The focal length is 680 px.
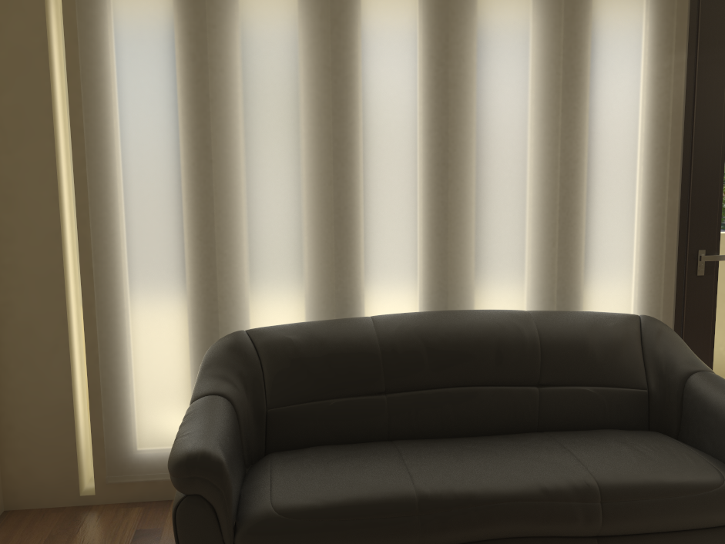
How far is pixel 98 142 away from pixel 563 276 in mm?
2277

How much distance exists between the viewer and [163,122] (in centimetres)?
305

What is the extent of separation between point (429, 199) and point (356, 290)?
55cm

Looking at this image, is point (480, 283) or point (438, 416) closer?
point (438, 416)

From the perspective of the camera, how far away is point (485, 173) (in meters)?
3.27

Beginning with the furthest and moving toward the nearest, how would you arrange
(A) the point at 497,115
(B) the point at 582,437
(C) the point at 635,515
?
(A) the point at 497,115, (B) the point at 582,437, (C) the point at 635,515

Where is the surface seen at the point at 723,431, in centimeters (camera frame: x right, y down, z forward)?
(142, 63, 271)

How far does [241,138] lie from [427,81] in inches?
35.3

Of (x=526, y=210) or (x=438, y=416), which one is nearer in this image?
(x=438, y=416)

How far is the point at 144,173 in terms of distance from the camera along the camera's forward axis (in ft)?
10.1

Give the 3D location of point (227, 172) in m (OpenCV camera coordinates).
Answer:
(-0.62, -0.45, 3.11)

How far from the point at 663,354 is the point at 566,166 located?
980 millimetres

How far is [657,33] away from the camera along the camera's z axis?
3.29 m

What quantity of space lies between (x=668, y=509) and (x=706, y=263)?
155 cm

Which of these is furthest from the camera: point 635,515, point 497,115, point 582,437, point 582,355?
point 497,115

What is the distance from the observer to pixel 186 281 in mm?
3152

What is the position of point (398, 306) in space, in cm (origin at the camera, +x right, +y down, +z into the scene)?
(17, 17, 330)

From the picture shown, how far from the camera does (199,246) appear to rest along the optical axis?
10.3 ft

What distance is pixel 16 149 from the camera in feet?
9.84

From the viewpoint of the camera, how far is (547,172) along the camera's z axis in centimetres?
331

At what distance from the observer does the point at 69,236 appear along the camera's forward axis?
319 centimetres

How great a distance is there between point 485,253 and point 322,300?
82 centimetres
